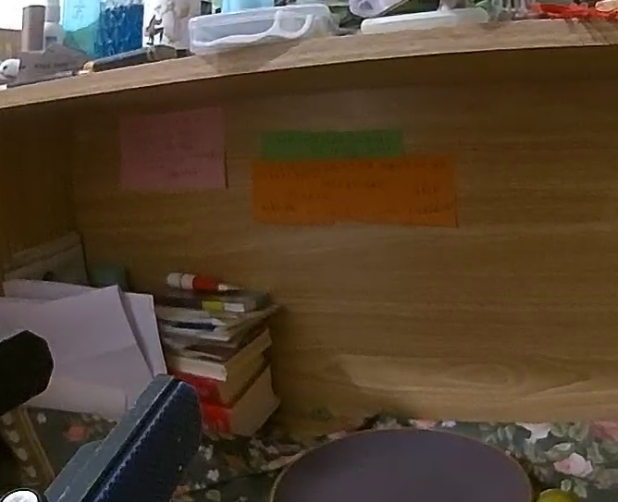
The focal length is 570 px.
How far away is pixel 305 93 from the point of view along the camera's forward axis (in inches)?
20.73

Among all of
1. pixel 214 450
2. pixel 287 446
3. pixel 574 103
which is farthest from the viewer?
pixel 287 446

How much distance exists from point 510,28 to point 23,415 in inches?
20.28

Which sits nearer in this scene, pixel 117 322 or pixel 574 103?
pixel 574 103

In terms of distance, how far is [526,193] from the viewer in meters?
0.473

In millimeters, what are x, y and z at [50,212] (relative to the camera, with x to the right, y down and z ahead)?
(-313, -42, 635)

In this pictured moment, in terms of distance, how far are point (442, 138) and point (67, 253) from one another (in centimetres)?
45.9

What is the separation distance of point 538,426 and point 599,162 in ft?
0.818

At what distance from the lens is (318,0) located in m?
0.399

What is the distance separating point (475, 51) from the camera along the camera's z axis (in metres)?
0.273

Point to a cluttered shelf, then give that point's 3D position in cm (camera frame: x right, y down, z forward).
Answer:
(420, 45), at (5.5, -10.7, 27.9)

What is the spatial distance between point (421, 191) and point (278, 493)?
0.949 ft

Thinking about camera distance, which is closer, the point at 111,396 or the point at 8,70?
the point at 8,70

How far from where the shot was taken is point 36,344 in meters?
0.147

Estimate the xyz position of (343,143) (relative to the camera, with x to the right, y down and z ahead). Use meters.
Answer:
(0.031, -0.100, 0.530)

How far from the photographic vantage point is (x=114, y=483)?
0.267 feet

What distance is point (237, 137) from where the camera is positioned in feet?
1.880

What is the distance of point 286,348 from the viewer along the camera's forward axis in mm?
600

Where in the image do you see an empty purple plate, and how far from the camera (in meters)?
(400, 501), 0.411 meters
